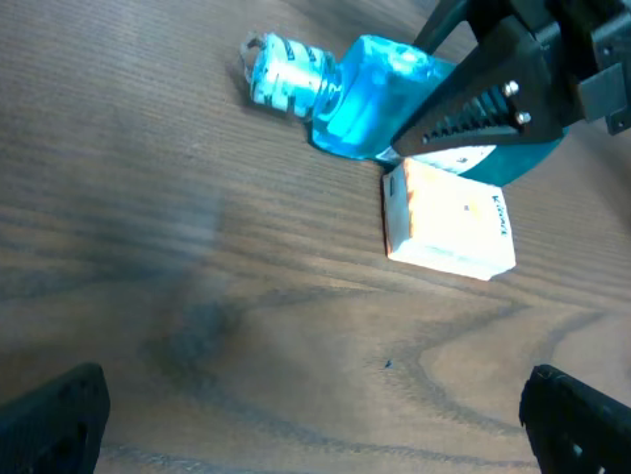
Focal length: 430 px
sensor-to-spot at pixel (262, 254) distance ... 19.8 centimetres
sensor-to-spot at pixel (79, 357) distance ... 15.0 centimetres
sensor-to-spot at pixel (175, 371) distance ... 16.2 centimetres
sensor-to-spot at pixel (120, 242) distance ... 17.1 centimetres
